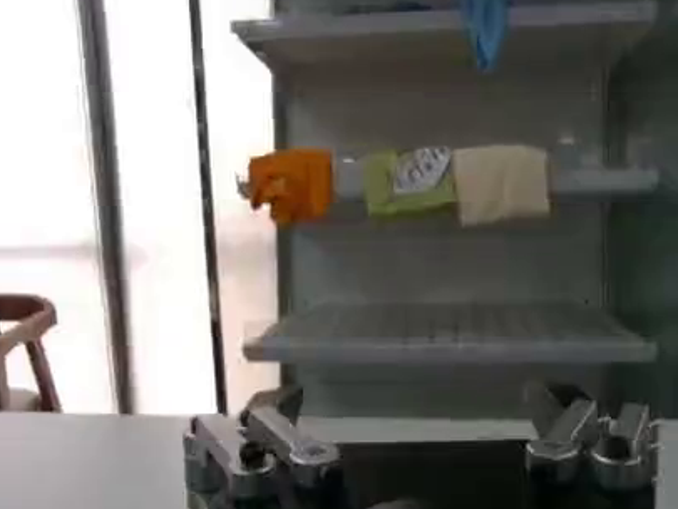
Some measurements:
- depth to pixel 549,235 (meters): 1.46
- range pixel 601,253 to pixel 397,305 (meters): 0.58
- pixel 397,305 depth value (meters): 1.55
- camera range to pixel 128,508 (meters): 0.51
- shallower of pixel 662,292 and pixel 601,253: pixel 662,292
- pixel 261,190 camera range (meters): 1.23
- range to pixel 5,87 (meters): 2.06
- distance between pixel 549,235 and pixel 261,190 (meters): 0.78
